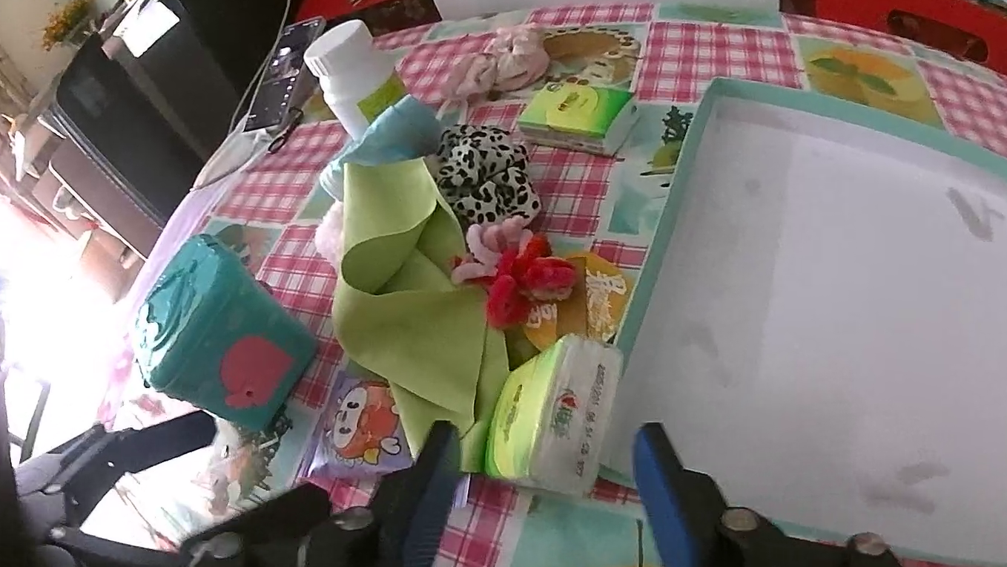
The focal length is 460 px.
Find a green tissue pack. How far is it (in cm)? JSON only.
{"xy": [550, 412], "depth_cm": 12.8}
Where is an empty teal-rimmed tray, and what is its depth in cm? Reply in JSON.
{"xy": [683, 203], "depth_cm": 22.1}
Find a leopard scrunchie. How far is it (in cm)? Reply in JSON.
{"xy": [482, 175], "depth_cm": 21.3}
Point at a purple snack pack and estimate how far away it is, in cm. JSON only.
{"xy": [357, 426], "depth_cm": 19.2}
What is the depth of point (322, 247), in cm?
24.2
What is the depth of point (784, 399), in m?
0.165
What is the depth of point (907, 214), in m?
0.188
